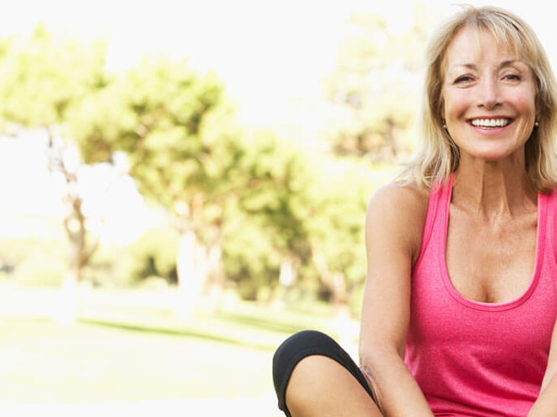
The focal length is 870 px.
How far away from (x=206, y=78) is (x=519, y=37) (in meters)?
19.1

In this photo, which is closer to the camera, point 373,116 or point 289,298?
point 373,116

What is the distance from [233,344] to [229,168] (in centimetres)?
489

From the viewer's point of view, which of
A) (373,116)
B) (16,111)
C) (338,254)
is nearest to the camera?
(16,111)

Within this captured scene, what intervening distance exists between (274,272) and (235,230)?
1419 centimetres

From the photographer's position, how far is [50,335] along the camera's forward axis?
701 inches

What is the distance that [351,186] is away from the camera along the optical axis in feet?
89.8

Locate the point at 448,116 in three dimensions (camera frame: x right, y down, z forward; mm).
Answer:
(453, -248, 2296)

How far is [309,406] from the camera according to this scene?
1.95 metres

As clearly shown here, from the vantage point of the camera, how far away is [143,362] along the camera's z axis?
15003 millimetres

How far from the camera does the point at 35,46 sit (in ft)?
61.2

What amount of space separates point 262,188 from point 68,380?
554 inches

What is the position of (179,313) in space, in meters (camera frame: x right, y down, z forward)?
(-3.31, 3.50, 29.12)

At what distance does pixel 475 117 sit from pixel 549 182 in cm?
29

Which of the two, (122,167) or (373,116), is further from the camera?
(373,116)

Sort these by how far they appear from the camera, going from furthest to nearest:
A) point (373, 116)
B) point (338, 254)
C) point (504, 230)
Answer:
point (373, 116), point (338, 254), point (504, 230)

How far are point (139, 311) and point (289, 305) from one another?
52.4ft

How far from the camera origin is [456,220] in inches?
91.2

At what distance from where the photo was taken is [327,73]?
34.9m

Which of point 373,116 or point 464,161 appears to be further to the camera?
point 373,116

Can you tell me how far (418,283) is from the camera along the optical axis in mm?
2224

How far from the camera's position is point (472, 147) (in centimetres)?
224

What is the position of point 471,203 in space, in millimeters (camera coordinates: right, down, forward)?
(531, -15, 2356)
